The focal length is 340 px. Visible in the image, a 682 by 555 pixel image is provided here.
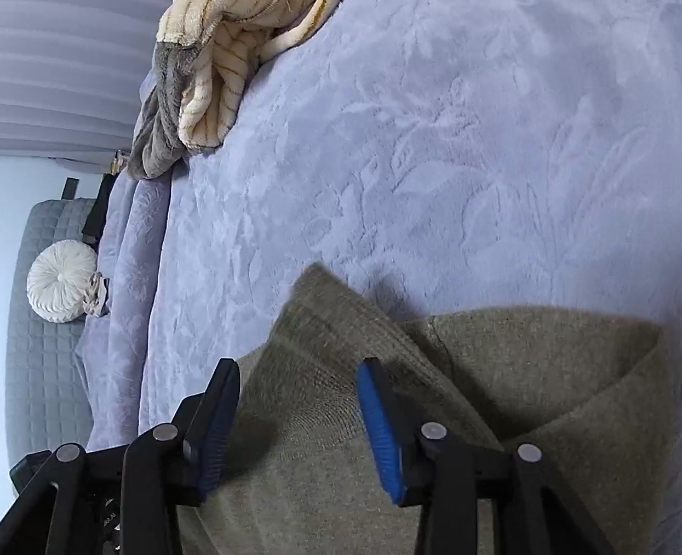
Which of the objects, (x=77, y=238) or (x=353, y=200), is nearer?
(x=353, y=200)

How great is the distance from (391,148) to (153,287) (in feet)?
1.761

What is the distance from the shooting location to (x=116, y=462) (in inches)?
2.39

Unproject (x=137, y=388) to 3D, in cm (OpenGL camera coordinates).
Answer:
(-39.1, -21.9, -54.6)

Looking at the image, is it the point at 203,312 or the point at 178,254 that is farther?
the point at 178,254

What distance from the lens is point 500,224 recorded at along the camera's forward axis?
0.126 m

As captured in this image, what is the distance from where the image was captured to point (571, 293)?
4.08 inches

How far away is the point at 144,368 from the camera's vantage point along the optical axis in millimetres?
550

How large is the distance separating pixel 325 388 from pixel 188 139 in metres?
0.306

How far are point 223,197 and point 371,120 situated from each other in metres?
0.195

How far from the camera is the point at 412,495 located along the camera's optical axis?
65 mm

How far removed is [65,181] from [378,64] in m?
2.231

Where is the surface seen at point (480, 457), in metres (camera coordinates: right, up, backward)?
(0.038, -0.046, -0.074)

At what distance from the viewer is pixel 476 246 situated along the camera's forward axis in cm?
13.4

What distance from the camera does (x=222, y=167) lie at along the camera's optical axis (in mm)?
330

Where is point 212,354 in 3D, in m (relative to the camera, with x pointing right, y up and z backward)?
(-0.130, -0.079, -0.322)

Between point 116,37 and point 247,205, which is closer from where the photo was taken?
point 247,205

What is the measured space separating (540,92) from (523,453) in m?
0.130

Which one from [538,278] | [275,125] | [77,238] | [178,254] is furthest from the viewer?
[77,238]

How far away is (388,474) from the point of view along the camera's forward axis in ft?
0.244

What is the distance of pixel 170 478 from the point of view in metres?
0.059

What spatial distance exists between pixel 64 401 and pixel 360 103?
1.465 metres

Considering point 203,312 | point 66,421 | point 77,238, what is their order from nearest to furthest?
point 203,312
point 66,421
point 77,238
